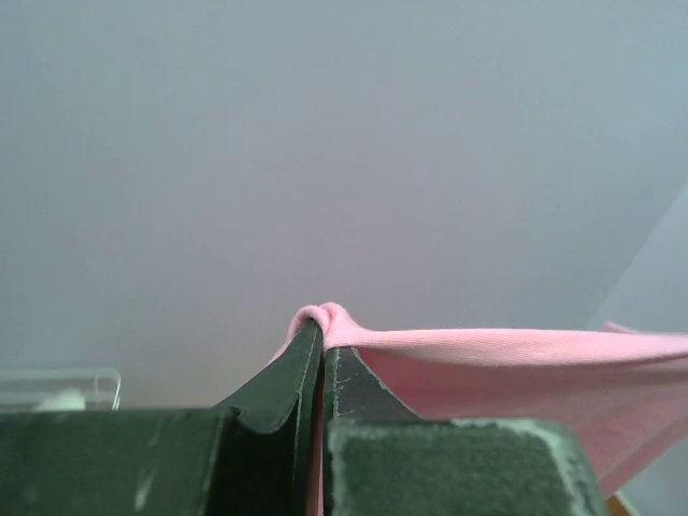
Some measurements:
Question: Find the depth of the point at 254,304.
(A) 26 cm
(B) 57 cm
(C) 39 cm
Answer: B

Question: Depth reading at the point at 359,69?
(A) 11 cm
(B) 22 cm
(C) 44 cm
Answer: C

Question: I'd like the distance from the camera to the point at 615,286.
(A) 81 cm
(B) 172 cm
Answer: A

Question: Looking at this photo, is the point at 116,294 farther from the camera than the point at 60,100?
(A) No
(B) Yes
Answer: B

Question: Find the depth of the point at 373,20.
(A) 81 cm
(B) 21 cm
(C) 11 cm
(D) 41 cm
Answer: D

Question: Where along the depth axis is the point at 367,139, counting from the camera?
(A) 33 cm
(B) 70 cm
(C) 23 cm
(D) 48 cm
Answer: D

